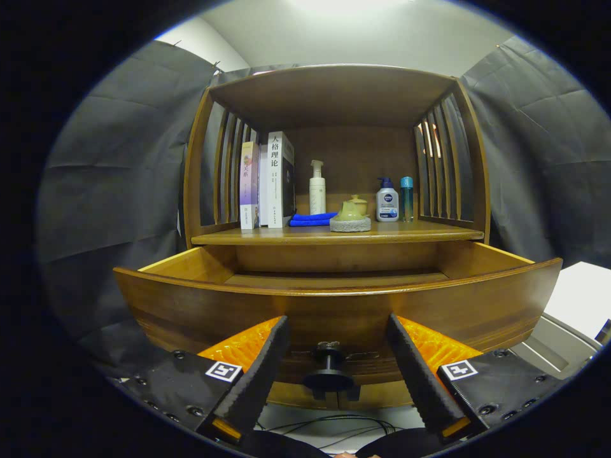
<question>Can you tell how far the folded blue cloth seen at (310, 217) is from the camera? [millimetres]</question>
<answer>Maybe 503 millimetres.</answer>
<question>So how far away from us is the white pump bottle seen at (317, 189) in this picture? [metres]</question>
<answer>Approximately 0.547 metres.</answer>
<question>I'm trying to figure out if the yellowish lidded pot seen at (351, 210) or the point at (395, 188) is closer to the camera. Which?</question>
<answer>That would be the yellowish lidded pot seen at (351, 210).</answer>
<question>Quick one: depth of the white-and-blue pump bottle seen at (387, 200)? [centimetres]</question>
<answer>Approximately 53.4 centimetres.</answer>
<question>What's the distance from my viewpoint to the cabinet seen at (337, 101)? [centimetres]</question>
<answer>About 44.7 centimetres.</answer>
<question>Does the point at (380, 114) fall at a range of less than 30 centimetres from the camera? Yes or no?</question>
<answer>no</answer>
